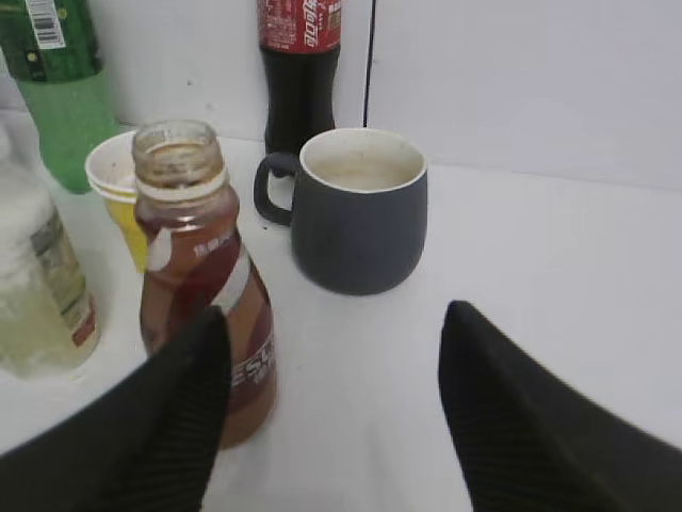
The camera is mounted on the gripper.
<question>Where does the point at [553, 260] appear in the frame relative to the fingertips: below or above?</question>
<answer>Above</answer>
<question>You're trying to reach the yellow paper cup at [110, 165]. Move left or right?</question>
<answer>Left</answer>
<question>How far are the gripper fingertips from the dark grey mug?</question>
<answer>176 mm</answer>
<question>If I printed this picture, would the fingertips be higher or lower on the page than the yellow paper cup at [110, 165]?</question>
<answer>Lower</answer>
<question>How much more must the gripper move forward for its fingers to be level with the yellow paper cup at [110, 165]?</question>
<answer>200 mm</answer>
